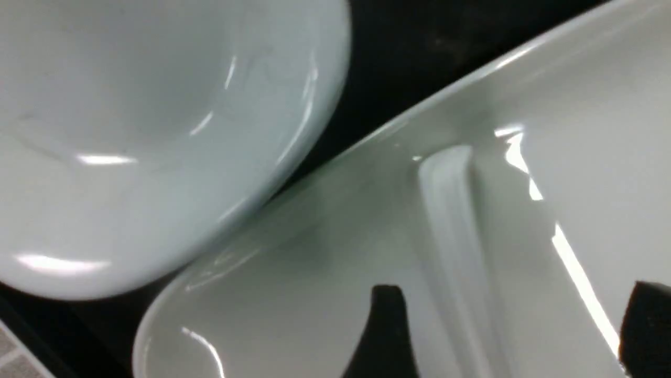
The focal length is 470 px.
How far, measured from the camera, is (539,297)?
159mm

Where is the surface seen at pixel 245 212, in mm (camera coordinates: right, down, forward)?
(-29, 4, 136)

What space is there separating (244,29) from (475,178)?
83 millimetres

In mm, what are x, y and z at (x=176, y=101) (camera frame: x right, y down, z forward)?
(-51, -29, 145)

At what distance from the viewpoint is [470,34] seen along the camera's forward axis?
14.4cm

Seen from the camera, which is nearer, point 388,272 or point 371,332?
point 371,332

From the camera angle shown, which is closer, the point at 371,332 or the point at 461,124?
the point at 371,332

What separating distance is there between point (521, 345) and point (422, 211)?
0.059 metres

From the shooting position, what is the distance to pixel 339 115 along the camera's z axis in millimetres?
149

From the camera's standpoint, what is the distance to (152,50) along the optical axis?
144 millimetres

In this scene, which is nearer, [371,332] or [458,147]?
[371,332]

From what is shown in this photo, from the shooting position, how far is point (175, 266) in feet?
0.449

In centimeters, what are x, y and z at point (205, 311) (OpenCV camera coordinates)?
(-4.6, 3.8, 15.7)

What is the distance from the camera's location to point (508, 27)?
5.65 inches

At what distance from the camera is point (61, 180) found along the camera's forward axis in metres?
0.144

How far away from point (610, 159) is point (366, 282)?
0.283 feet

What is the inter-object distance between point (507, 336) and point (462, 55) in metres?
0.094

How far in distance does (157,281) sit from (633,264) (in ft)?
0.507

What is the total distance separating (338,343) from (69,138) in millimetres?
107

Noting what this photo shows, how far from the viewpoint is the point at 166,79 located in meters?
0.145

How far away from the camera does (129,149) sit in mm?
147
